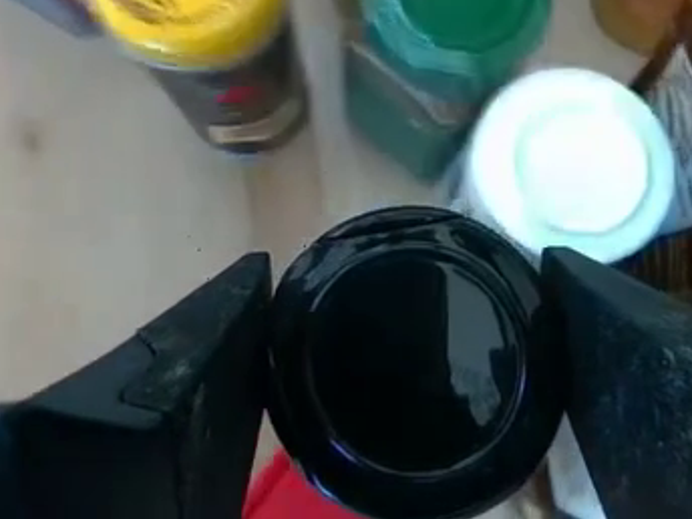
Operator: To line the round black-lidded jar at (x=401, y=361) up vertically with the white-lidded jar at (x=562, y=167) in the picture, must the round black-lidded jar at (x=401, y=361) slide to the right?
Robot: yes
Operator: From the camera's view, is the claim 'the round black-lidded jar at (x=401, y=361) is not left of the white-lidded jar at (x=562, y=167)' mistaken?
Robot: yes
